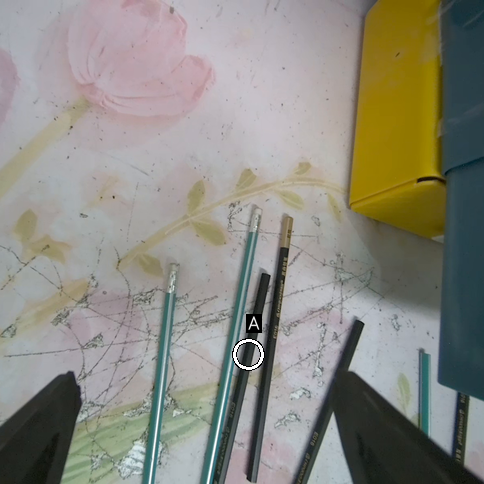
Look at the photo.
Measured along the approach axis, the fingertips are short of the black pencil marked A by 8 cm.
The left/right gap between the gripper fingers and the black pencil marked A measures 3 cm to the right.
